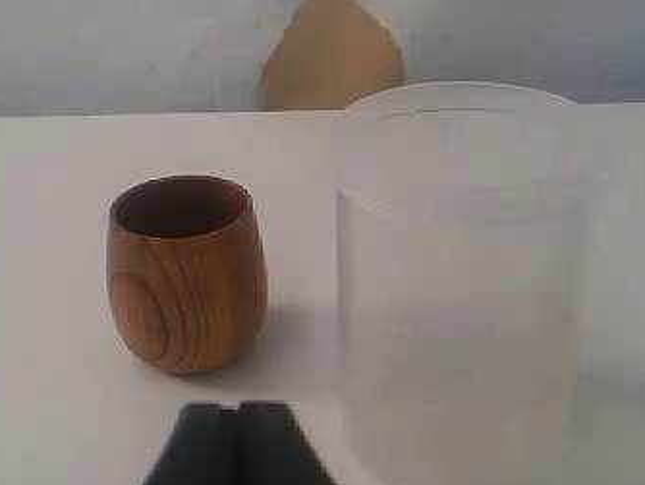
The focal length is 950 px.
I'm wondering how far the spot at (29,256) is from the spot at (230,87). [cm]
25.7 cm.
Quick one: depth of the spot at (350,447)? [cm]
40.4 cm.
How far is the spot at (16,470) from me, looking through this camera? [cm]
39.2 cm.
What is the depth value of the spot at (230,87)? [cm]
73.3 cm.
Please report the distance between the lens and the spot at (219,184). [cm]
43.3 cm.
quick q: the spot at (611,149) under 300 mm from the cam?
No.
